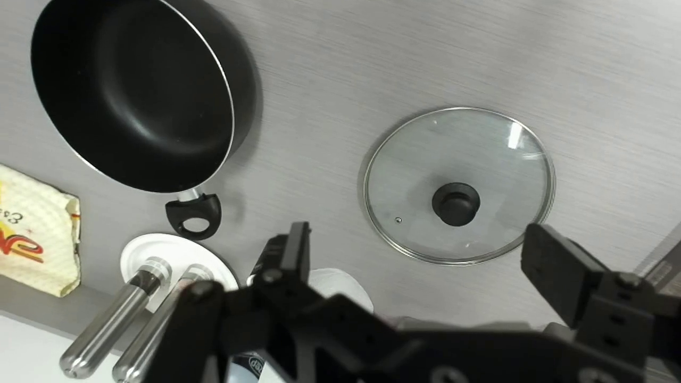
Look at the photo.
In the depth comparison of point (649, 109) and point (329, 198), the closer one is point (649, 109).
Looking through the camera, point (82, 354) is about 558 mm away.
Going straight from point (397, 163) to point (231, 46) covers 257 mm.
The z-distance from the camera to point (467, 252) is 591 mm.
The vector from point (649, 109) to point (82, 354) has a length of 800 mm.
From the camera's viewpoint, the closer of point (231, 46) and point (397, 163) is point (231, 46).
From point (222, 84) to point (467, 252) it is 427 mm.
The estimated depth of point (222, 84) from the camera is 518 mm.
